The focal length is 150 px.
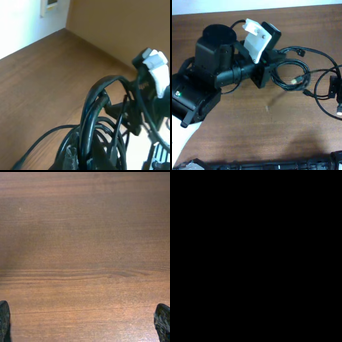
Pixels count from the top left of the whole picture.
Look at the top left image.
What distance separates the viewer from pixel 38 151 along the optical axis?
486 mm

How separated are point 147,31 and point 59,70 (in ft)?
1.576

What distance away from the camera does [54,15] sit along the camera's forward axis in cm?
84.2

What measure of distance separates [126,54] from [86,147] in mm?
878

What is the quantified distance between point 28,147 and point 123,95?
0.471 metres

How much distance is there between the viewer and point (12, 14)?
61.4 centimetres

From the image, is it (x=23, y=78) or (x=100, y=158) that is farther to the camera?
(x=23, y=78)

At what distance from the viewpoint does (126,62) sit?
91.7 centimetres

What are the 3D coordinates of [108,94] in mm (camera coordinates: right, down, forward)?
(113, 45, 722)

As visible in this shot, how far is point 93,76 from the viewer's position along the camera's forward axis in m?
0.776

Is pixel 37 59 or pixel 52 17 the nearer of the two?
pixel 37 59

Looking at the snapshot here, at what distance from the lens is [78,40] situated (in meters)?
0.956

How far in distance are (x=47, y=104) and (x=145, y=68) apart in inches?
17.54

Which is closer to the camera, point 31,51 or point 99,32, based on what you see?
point 31,51

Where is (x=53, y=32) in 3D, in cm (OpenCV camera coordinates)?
(-19.1, -31.8, 93.6)

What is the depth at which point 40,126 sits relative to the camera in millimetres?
541

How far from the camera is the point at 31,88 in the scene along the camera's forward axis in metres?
0.634
